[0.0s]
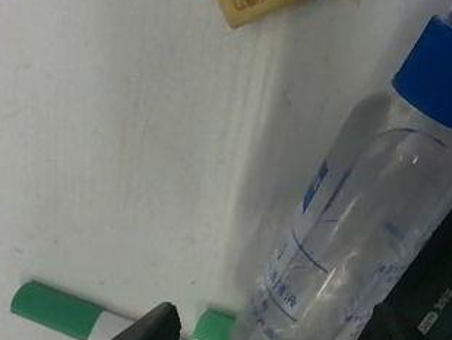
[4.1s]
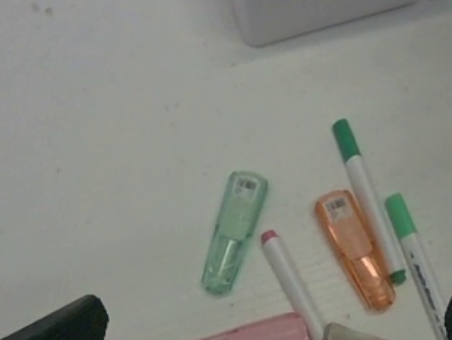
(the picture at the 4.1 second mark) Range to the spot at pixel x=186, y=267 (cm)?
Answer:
About 38.1 centimetres from the camera.
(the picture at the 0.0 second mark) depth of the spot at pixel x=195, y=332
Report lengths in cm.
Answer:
18.6 centimetres from the camera.
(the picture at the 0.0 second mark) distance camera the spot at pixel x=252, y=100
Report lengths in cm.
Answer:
It's about 15.4 centimetres away.
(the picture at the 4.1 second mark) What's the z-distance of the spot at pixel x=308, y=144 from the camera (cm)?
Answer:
Its depth is about 41.0 centimetres.
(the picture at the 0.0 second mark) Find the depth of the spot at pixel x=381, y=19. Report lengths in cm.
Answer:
Roughly 13.6 centimetres from the viewpoint.
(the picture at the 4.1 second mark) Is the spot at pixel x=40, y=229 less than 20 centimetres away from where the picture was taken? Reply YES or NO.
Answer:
NO
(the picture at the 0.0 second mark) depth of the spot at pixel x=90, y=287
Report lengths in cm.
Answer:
Roughly 20.1 centimetres from the viewpoint.
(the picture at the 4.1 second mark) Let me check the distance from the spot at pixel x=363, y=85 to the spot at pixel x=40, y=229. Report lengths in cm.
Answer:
I'd say 25.1 centimetres.
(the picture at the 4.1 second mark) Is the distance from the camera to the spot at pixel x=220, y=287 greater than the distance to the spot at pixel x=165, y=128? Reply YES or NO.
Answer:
NO
